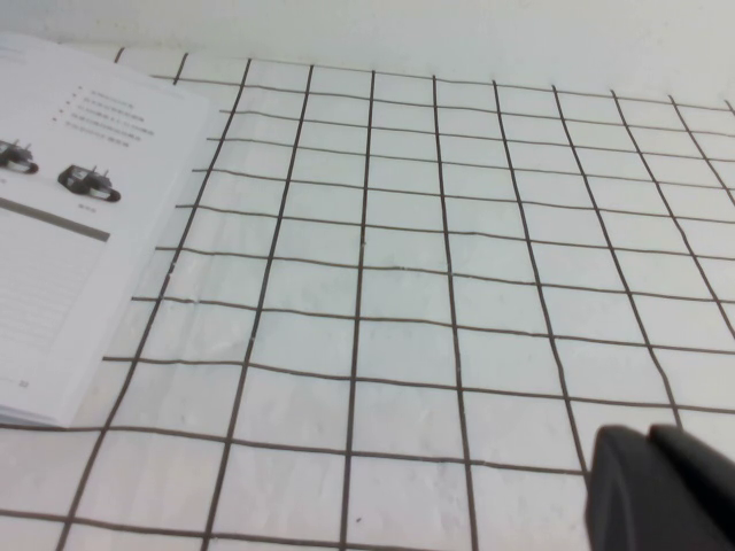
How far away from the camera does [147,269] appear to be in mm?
342

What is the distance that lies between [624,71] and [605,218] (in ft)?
0.580

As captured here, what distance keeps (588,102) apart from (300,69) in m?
0.216

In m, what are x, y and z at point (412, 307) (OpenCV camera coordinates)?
(0.023, 0.008, 0.339)

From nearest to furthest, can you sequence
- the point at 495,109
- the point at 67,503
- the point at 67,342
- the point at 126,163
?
1. the point at 67,503
2. the point at 67,342
3. the point at 126,163
4. the point at 495,109

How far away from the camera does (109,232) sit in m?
0.352

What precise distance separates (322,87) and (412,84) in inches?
2.70

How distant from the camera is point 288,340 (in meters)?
0.314

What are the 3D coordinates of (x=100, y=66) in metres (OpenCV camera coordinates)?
(-0.170, -0.145, 0.454)

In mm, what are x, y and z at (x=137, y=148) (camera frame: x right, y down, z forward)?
(-132, -83, 408)

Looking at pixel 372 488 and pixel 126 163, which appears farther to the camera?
pixel 126 163

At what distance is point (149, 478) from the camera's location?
25.7 cm

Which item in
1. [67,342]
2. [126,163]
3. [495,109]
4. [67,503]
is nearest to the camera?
[67,503]

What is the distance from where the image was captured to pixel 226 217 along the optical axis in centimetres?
37.6

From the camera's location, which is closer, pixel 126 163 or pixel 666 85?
pixel 126 163

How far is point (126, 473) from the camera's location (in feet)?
0.843

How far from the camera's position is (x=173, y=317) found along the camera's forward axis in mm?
317

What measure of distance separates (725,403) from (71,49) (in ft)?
1.418

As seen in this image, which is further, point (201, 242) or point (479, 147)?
point (479, 147)

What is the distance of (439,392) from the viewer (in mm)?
302

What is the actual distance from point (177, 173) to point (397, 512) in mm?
243

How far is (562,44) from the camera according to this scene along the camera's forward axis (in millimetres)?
515

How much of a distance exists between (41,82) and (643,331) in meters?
0.367
